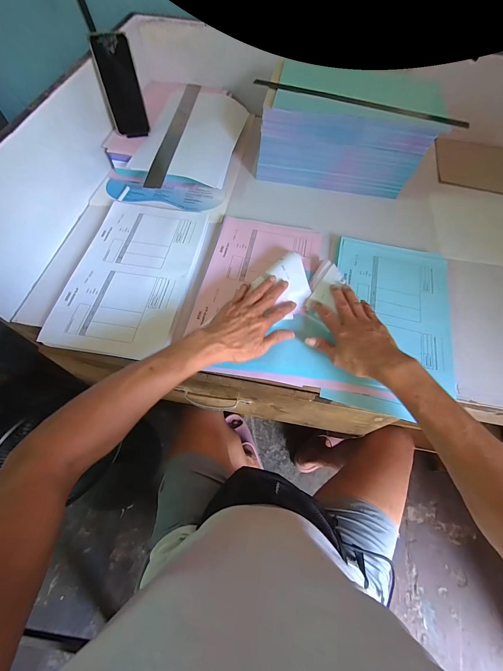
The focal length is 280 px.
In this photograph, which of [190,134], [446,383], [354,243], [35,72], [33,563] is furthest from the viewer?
[35,72]

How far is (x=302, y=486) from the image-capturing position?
1.100 m

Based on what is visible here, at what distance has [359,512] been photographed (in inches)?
21.96

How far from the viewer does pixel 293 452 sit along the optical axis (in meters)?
1.177

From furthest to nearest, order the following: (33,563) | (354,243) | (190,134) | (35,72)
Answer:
(35,72) > (190,134) > (354,243) > (33,563)

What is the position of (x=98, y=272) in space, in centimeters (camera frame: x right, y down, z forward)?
(-30.0, -12.4, 55.3)

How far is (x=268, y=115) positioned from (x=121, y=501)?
1336 millimetres

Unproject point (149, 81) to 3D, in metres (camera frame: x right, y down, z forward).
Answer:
(-0.299, -0.744, 0.825)

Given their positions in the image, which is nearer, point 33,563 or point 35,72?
point 33,563

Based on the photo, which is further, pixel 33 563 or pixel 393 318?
pixel 393 318

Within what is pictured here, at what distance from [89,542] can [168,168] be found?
4.199ft

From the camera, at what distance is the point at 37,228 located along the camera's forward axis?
21.38 inches

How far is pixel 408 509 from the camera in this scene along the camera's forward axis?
113.7cm

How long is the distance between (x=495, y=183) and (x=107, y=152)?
3.439ft

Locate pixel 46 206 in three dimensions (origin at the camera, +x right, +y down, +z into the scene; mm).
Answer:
(-403, -253, 555)

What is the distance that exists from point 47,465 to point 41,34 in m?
1.265

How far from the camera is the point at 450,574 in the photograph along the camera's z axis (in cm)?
102.3

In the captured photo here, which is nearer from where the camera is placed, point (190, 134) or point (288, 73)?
point (288, 73)

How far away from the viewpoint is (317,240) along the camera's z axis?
611mm

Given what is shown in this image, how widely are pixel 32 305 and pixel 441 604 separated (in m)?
1.546

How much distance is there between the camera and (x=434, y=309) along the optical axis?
21.09 inches

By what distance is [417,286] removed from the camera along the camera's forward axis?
565mm

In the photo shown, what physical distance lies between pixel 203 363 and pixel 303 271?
0.273 meters
